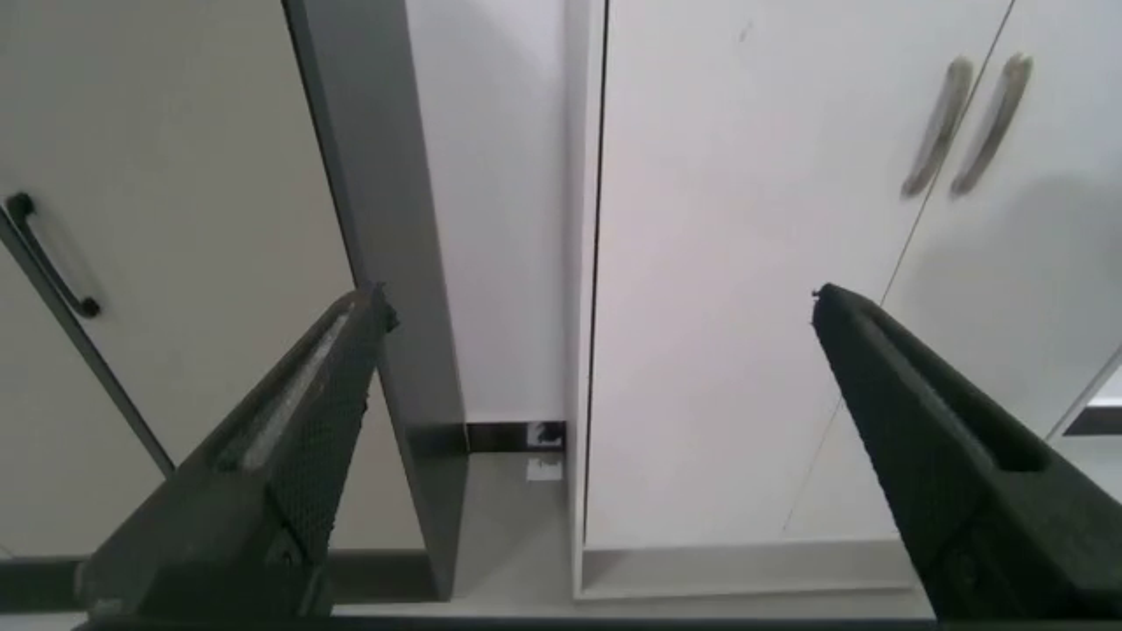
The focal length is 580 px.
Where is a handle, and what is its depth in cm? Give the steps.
Pixel: (959, 70)
Edges: (914, 195), (966, 60)
Size in pixels = sqrt((966 - 914)^2 + (195 - 60)^2) = 145 px
Actual size ≈ 9.3 cm
Distance from the camera = focal length * actual size / size in pixels = 580 * 9.3 / 145 = 37.2 cm
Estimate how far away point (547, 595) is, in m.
0.789
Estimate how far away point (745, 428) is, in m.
0.588
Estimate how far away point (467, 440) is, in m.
0.915
